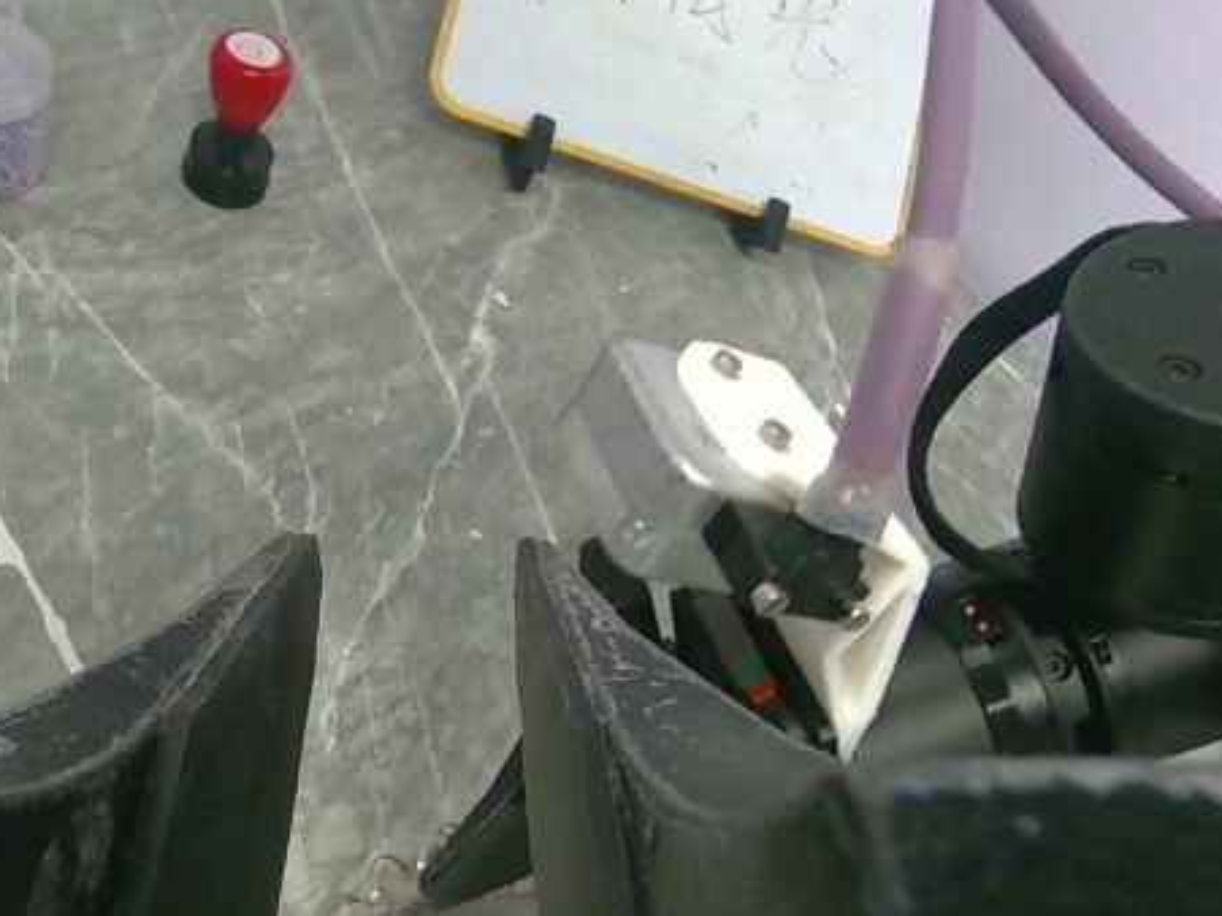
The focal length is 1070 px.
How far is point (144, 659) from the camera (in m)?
0.096
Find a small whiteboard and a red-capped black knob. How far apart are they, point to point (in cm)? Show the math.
Small whiteboard: pixel (692, 9), depth ~ 59.9 cm
Red-capped black knob: pixel (234, 112), depth ~ 46.2 cm
Offset in the image plane ~ 25.1 cm
Depth offset = 59.9 - 46.2 = 13.7 cm
Distance = sqrt(offset in the image plane**2 + depth offset**2) = sqrt(25.1**2 + 13.7**2) = 28.6 cm
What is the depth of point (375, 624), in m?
0.396
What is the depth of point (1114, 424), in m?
0.182
